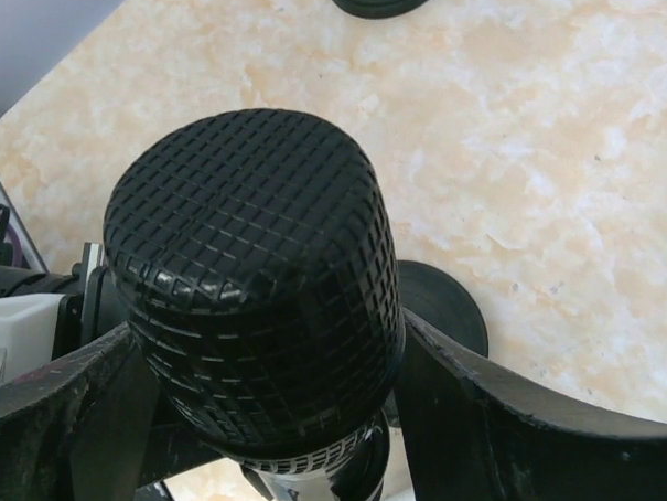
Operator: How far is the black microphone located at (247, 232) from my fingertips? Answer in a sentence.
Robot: The black microphone located at (247, 232) is located 0.083 m from the end effector's fingertips.
